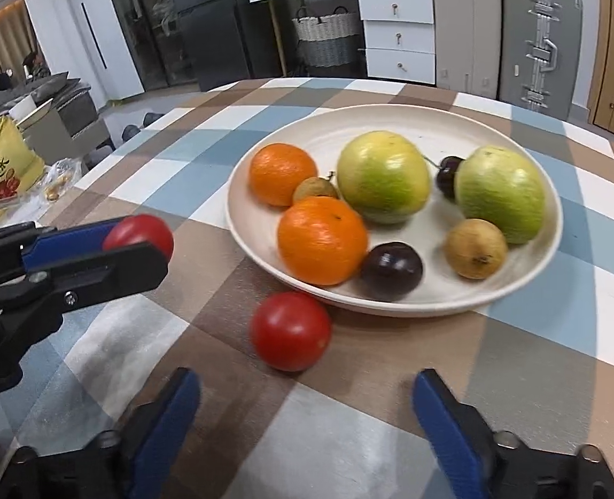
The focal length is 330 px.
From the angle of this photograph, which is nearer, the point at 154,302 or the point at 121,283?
the point at 121,283

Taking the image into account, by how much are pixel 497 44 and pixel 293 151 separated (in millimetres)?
1448

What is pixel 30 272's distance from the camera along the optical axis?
80 millimetres

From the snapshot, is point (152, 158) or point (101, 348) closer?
point (101, 348)

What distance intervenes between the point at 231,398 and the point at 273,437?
0.03 m

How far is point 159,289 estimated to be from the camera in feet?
0.59

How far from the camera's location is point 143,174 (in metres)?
0.30

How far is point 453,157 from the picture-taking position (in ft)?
0.60

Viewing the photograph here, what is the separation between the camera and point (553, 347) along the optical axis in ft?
0.38

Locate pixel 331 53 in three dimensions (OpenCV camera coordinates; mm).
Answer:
(125, -1043, 1514)

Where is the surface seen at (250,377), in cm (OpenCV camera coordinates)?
(-2.5, 5.5, 13.3)

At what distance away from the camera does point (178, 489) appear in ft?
0.32

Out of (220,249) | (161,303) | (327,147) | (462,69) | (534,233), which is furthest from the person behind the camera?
(462,69)

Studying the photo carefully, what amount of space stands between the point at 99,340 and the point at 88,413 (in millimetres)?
46

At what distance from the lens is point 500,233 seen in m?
0.13

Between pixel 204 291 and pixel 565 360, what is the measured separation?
187 millimetres

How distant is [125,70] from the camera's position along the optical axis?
240.0 cm

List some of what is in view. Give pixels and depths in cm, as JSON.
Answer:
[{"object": "dark plum", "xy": [392, 269], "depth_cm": 13.1}, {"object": "plate", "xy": [396, 118], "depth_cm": 24.6}]
